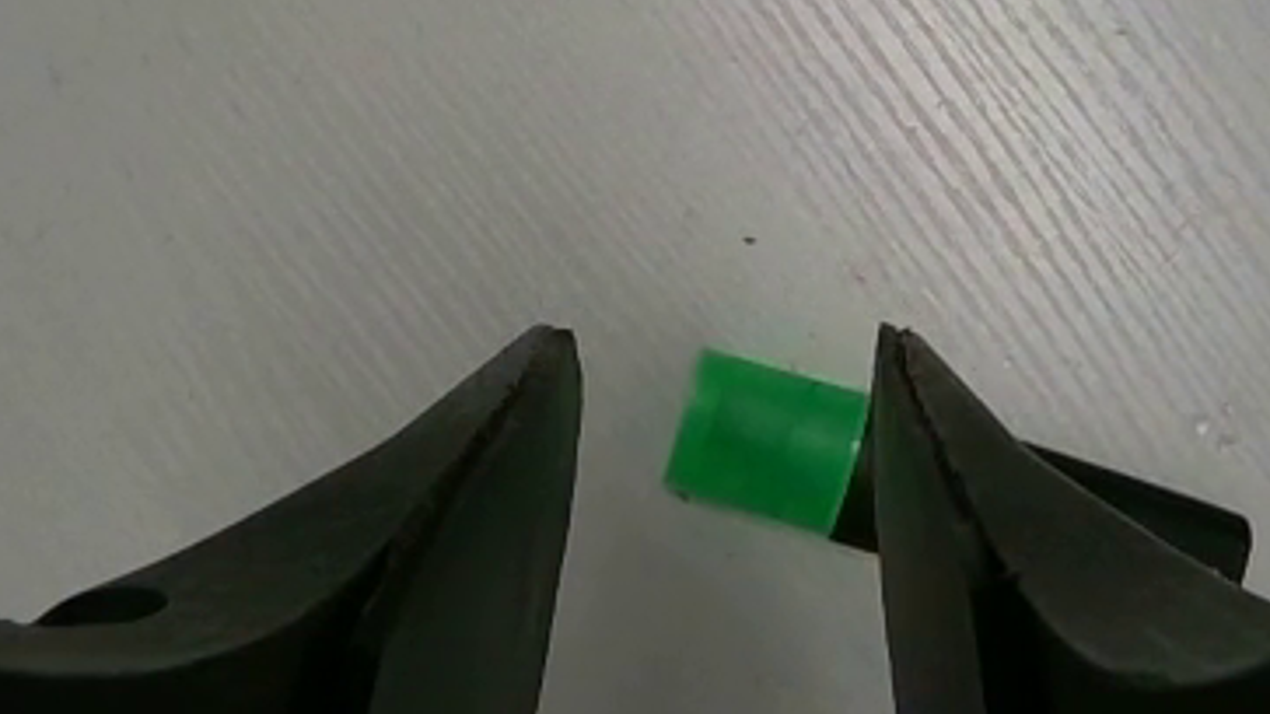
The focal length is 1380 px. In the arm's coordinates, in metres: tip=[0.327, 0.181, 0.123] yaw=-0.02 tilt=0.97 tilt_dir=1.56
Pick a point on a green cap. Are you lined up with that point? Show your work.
Green cap: at (767, 435)
Where the gripper would land if lowered straight down: (759, 346)
Offset right in the picture: about 0.002 m
Offset up in the picture: about -0.016 m
Picture right, in the arm's axes = (cos(yaw), sin(yaw)) = (cos(-0.02), sin(-0.02)) = (1.000, -0.020)
Picture up, in the arm's axes = (-sin(yaw), cos(yaw)) = (0.020, 1.000)
Move = offset right * picture right + offset up * picture up = 0.002 * (1.000, -0.020) + (-0.016) * (0.020, 1.000) = (0.002, -0.016) m
New position = tip + move = (0.327, 0.181) + (0.002, -0.016) = (0.329, 0.165) m
Distance to move = sqrt(0.002^2 + (-0.016)^2) = 0.016 m
Lined up (within 0.02 m)? 0.016 < 0.02, so yes
